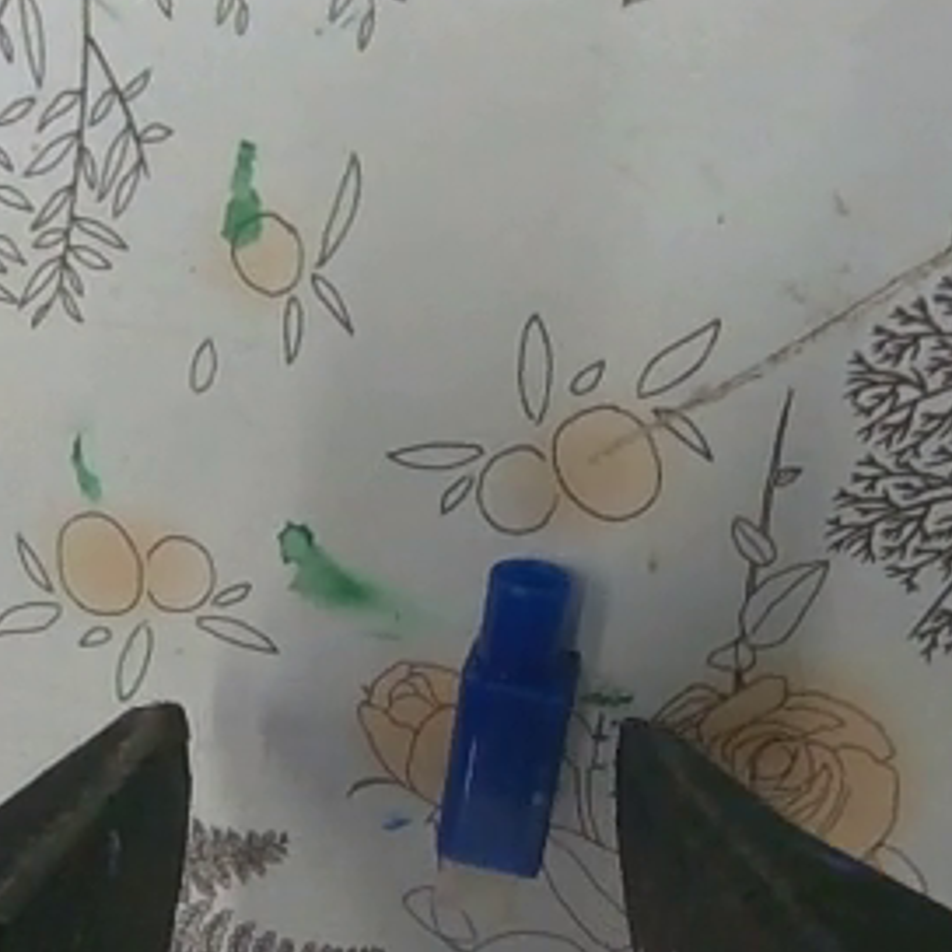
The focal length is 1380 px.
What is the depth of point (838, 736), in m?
0.15
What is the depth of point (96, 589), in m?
0.16
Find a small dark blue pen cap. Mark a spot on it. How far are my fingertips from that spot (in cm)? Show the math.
Where the fingertips would meet: at (397, 746), depth: about 14.9 cm
Small dark blue pen cap: at (519, 680), depth: about 14.4 cm
Ahead = object depth - fingertip depth = 14.4 - 14.9 = -0.5 cm
Right of the fingertips: about 1.3 cm
Down from the fingertips: about -0.7 cm
Distance = sqrt(ahead^2 + right^2 + down^2) = sqrt((-0.5)^2 + 1.3^2 + (-0.7)^2) = 1.6 cm
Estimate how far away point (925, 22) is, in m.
0.12
